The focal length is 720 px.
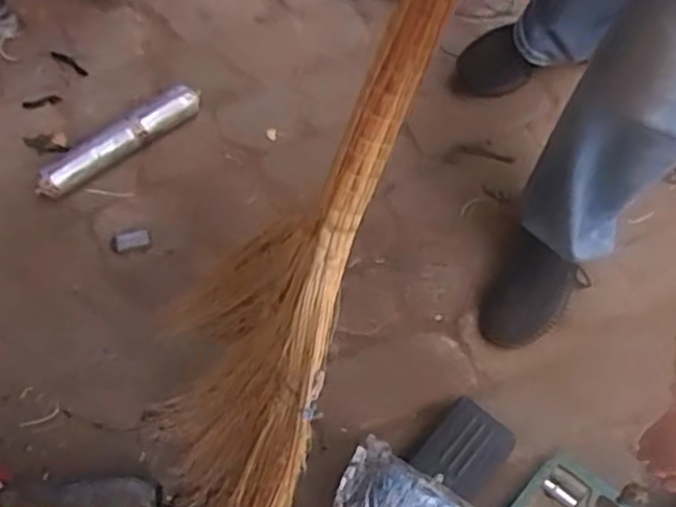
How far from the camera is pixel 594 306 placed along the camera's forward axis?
103.7 centimetres

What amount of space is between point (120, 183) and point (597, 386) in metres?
0.78

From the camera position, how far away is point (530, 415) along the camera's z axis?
98.7 centimetres

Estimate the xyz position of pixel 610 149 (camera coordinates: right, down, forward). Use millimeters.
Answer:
(290, -107, 764)

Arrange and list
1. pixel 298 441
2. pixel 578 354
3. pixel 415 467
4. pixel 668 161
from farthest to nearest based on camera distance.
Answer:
pixel 578 354
pixel 415 467
pixel 668 161
pixel 298 441

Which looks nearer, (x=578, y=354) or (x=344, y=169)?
(x=344, y=169)

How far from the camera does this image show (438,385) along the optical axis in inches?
39.58

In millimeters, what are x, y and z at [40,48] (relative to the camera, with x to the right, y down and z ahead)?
(-476, -321, 1263)

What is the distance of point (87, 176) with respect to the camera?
1.14 meters

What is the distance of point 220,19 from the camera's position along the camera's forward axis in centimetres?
128.5

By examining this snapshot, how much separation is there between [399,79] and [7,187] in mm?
803

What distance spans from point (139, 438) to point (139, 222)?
0.33 meters

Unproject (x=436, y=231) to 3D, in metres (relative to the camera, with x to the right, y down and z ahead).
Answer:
(0.149, -0.029, 1.075)

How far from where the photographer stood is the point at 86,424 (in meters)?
1.00

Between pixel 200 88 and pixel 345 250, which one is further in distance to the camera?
pixel 200 88

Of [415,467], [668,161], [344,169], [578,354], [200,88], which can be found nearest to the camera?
[344,169]

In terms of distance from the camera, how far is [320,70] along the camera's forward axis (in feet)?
3.93

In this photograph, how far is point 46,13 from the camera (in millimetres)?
1292

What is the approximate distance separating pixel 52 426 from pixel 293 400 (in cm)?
46.3

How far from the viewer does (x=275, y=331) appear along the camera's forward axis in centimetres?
78.1

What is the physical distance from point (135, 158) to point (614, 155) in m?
0.72

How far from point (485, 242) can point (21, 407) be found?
69.5 cm

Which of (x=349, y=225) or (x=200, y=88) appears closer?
(x=349, y=225)
